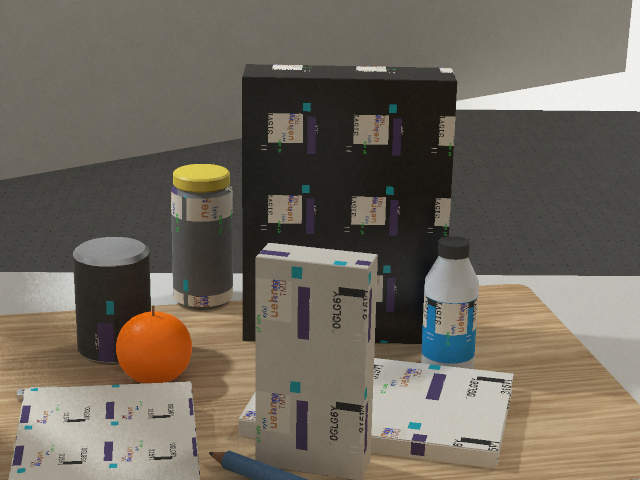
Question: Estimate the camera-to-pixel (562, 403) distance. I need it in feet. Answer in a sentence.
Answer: The distance from the camera to pixel (562, 403) is 4.0 ft.

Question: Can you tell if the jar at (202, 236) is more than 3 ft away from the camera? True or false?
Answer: True

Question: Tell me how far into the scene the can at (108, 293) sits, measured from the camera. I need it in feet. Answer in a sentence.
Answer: From the viewpoint of this photo, the can at (108, 293) is 4.1 ft away.

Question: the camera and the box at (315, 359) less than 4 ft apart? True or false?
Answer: True

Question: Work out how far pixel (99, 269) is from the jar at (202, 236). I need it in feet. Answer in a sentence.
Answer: The estimated distance from the jar at (202, 236) to pixel (99, 269) is 0.5 ft.

